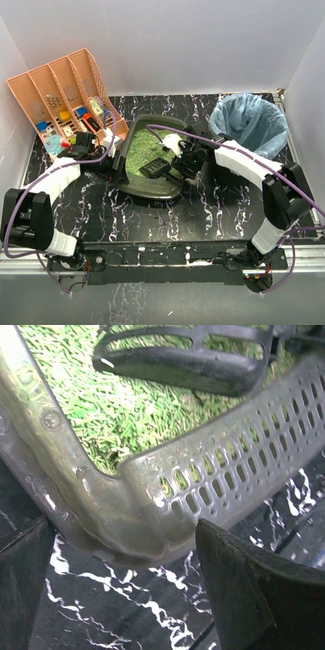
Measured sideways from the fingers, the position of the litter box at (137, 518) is 0.8 cm to the right.
